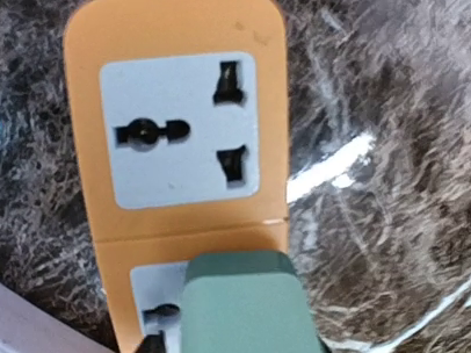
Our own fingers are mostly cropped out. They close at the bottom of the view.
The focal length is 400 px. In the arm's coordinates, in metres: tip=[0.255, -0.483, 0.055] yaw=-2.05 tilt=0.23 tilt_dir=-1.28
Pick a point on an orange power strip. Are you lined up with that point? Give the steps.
Orange power strip: pixel (173, 23)
Where the gripper would land: (214, 267)
Offset right in the image: about -0.011 m
Offset up in the image: about 0.080 m
Image right, in the arm's axes = (cos(yaw), sin(yaw)) = (cos(-2.05), sin(-2.05)) = (-0.461, -0.887)
Image up, in the arm's axes = (-sin(yaw), cos(yaw)) = (0.887, -0.461)
Move = offset right * image right + offset up * image up = -0.011 * (-0.461, -0.887) + 0.080 * (0.887, -0.461) = (0.076, -0.027) m
Target = tip + move = (0.255, -0.483) + (0.076, -0.027) = (0.331, -0.510) m
Distance to move = sqrt(0.076^2 + (-0.027)^2) = 0.081 m
Lined up (within 0.02 m)? 0.081 >= 0.02, so no
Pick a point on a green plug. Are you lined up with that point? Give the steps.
Green plug: pixel (243, 326)
Where the gripper would land: (214, 267)
Offset right in the image: about -0.002 m
Offset up in the image: about 0.024 m (measured in the arm's xy plane; from this camera angle, the point appears below the landing spot)
Image right, in the arm's axes = (cos(yaw), sin(yaw)) = (cos(-2.05), sin(-2.05)) = (-0.461, -0.887)
Image up, in the arm's axes = (-sin(yaw), cos(yaw)) = (0.887, -0.461)
Move = offset right * image right + offset up * image up = -0.002 * (-0.461, -0.887) + 0.024 * (0.887, -0.461) = (0.022, -0.009) m
Target = tip + move = (0.255, -0.483) + (0.022, -0.009) = (0.277, -0.492) m
Distance to move = sqrt(0.022^2 + (-0.009)^2) = 0.024 m
Lined up (within 0.02 m)? 0.024 >= 0.02, so no
